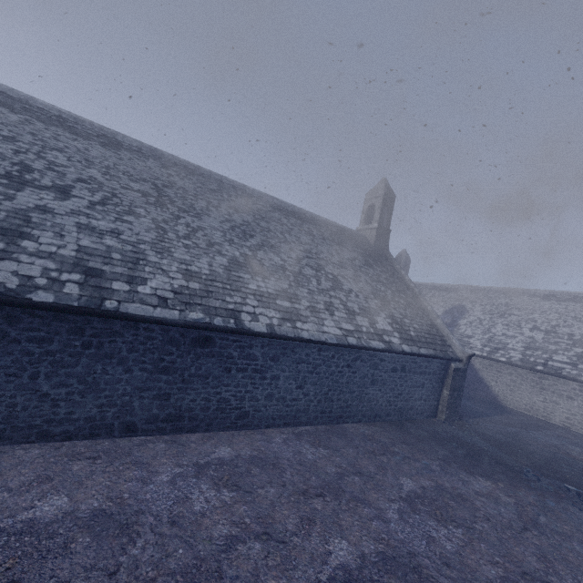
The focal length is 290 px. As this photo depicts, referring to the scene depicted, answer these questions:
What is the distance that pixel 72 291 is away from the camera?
243 inches

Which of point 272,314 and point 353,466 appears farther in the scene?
point 272,314

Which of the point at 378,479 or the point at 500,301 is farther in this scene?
the point at 500,301

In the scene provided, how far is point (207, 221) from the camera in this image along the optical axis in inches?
418

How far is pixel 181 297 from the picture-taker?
7.61 meters

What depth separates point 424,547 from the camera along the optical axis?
534cm

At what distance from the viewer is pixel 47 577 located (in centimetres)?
356

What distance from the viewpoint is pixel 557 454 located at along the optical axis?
12.0 metres

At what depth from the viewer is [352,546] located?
16.4 ft

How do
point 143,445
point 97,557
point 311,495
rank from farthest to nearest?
point 143,445 → point 311,495 → point 97,557

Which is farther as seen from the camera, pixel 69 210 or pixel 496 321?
pixel 496 321

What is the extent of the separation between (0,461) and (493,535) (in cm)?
971

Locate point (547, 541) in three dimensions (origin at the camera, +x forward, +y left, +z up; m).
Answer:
(6.22, -5.45, -5.34)

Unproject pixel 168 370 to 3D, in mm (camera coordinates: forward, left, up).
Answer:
(7191, 3045, -1944)

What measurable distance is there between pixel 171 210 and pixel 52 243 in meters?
3.93

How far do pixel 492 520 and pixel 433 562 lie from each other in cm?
263

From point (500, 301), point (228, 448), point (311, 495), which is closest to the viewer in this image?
point (311, 495)

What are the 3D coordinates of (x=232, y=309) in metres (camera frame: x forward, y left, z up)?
(8.28, 1.67, -0.50)

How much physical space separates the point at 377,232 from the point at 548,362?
1353 centimetres

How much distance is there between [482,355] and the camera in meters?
21.0

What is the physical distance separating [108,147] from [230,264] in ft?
22.3

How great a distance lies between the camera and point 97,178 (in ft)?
30.2

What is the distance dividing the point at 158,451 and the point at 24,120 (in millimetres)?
11192
